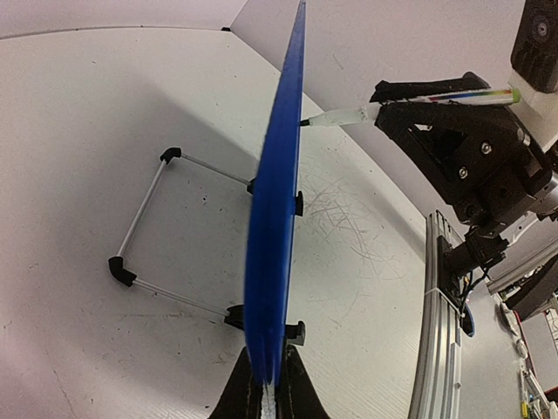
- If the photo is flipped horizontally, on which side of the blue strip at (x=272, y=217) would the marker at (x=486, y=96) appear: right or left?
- Left.
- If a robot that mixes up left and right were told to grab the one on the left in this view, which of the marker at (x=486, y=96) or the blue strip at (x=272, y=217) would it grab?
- The marker.
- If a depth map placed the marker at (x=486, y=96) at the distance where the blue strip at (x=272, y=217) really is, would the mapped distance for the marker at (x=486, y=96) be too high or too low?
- Too low.
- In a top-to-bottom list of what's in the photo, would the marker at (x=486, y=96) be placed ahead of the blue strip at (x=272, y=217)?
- Yes.
